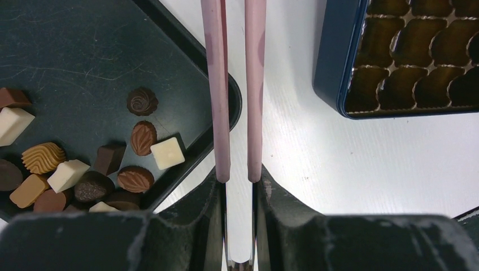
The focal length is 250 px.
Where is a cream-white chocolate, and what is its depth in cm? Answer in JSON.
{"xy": [72, 169], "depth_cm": 22.4}
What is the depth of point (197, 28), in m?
0.248
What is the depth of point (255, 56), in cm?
8.7
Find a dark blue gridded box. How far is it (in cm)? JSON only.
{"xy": [398, 69], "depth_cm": 25.7}
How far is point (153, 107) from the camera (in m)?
0.245
